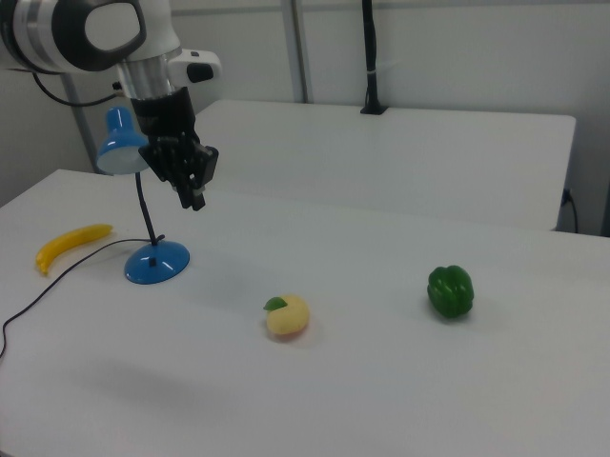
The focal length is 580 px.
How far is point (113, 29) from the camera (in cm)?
63.4
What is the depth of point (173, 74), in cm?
72.3
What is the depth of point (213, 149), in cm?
78.3
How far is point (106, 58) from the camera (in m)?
0.64
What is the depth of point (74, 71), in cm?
65.2
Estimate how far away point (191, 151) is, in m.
0.78
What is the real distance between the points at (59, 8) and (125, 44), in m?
0.07
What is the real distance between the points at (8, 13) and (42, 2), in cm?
6.1
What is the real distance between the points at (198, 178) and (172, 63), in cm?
15.9
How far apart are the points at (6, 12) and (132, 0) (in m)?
0.14
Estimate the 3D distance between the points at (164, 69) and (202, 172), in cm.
14.4
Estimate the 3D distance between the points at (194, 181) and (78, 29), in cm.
25.9
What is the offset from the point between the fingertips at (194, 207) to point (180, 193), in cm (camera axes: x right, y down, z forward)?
-1.8, -1.9, -1.7
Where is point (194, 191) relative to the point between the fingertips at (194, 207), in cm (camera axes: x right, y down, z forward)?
0.6, -2.1, -3.0
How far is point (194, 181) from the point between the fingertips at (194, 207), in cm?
6.2
